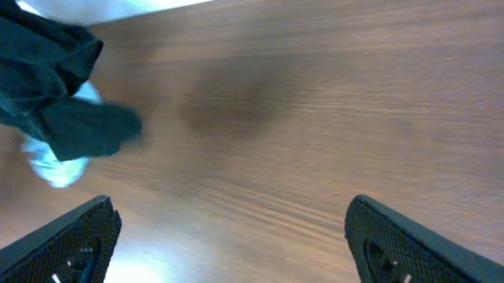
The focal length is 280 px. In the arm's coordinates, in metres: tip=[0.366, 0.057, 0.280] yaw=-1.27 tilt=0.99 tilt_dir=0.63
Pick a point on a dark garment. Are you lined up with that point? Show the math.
Dark garment: at (30, 54)
Going straight down, the gripper lands at: (340, 267)
Error right in the picture ≈ -0.229 m
Error up in the picture ≈ 0.187 m
Picture right, in the arm's axes = (cos(yaw), sin(yaw)) = (cos(-1.27), sin(-1.27)) = (0.296, -0.955)
Picture up, in the arm's axes = (-sin(yaw), cos(yaw)) = (0.955, 0.296)
Move = error right · picture right + error up · picture up = -0.229 · (0.296, -0.955) + 0.187 · (0.955, 0.296) = (0.111, 0.274) m
Goal = tip + move = (0.366, 0.057) + (0.111, 0.274) = (0.477, 0.331) m
Length of the move = √(0.111² + 0.274²) = 0.296 m
Lined up (within 0.02 m)? 0.296 ≥ 0.02, so no
